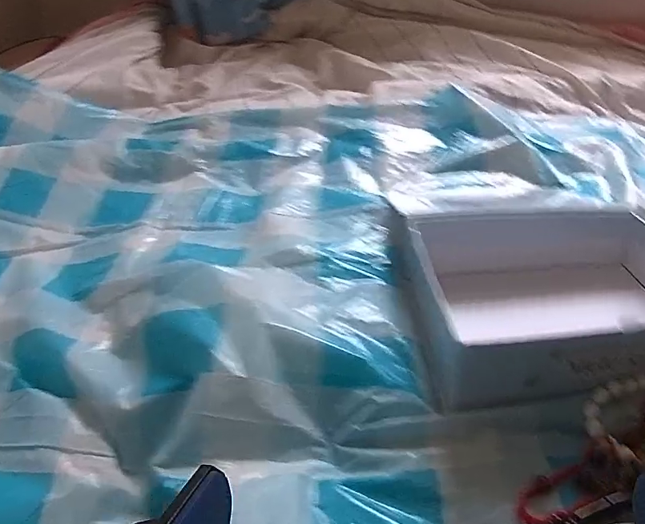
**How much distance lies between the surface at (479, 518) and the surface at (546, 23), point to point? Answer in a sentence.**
Measured point to point, the surface at (479, 518) and the surface at (546, 23) are 107.4 cm apart.

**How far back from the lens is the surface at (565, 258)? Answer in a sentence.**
Along the camera's viewing axis, the surface at (565, 258) is 34.0 cm out.

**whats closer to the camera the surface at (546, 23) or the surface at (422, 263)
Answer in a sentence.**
Out of the surface at (546, 23) and the surface at (422, 263), closest to the camera is the surface at (422, 263).

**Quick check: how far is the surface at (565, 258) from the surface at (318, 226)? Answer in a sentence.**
The actual distance between the surface at (565, 258) and the surface at (318, 226) is close to 19.8 cm.

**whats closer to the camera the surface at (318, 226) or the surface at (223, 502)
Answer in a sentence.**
Of the surface at (318, 226) and the surface at (223, 502), the shallower in depth is the surface at (223, 502).

